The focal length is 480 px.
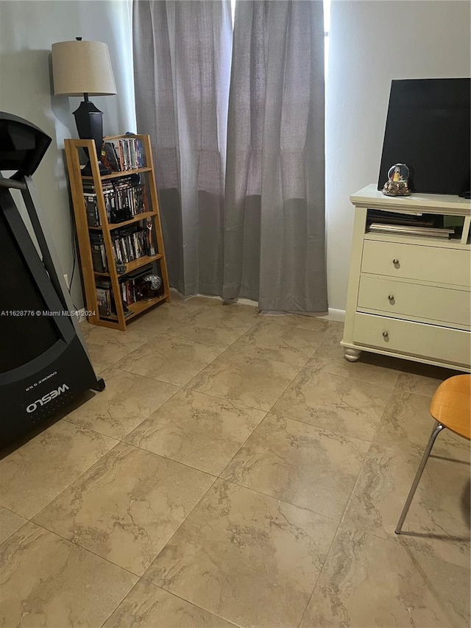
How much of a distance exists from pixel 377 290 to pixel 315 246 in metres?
0.65

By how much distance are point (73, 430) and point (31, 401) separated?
224 mm

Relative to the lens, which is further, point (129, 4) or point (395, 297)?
point (129, 4)

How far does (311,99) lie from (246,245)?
950 mm

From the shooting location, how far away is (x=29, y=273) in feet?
6.81

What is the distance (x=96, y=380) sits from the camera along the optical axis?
2279 millimetres

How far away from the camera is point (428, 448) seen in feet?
4.65

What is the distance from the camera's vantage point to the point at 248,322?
3084 mm

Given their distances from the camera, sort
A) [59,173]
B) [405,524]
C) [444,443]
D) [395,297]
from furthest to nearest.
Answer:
[59,173]
[395,297]
[444,443]
[405,524]

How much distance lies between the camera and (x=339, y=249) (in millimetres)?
2963

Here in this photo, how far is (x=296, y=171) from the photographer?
281 centimetres

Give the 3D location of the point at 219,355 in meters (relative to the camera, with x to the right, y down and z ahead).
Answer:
(-0.09, 0.23, 2.70)

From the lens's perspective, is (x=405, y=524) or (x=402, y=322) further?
(x=402, y=322)

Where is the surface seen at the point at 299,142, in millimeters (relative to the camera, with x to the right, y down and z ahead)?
(364, -980, 2742)

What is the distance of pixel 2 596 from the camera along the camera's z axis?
4.50ft

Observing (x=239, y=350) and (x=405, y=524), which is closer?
(x=405, y=524)

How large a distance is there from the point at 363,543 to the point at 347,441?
0.51m

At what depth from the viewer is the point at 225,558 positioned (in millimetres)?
1494

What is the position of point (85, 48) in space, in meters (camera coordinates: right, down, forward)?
(-0.78, -1.37, 2.48)

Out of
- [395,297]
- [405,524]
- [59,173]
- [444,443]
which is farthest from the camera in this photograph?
[59,173]

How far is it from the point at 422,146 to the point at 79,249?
6.69ft

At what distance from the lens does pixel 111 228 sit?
282cm

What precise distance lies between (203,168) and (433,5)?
1508 millimetres
